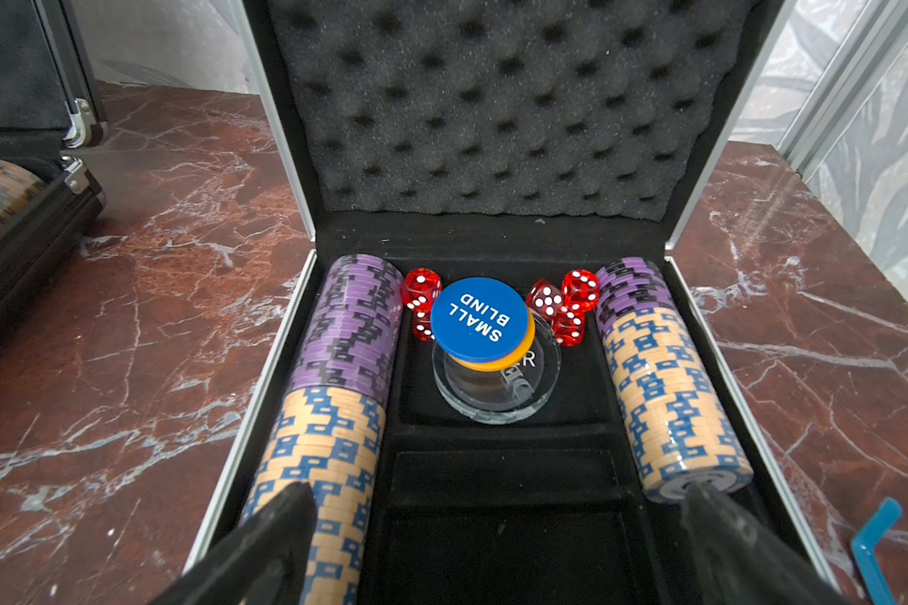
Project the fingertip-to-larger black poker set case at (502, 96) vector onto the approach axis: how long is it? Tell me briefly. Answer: It's 0.127 meters.
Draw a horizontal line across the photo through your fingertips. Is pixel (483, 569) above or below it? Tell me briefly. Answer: In the photo, pixel (483, 569) is below the fingertips.
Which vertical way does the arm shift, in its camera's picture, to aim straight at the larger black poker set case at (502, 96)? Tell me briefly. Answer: Needs to go up.
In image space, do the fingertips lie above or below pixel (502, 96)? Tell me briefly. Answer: The fingertips appear below pixel (502, 96) in the image.
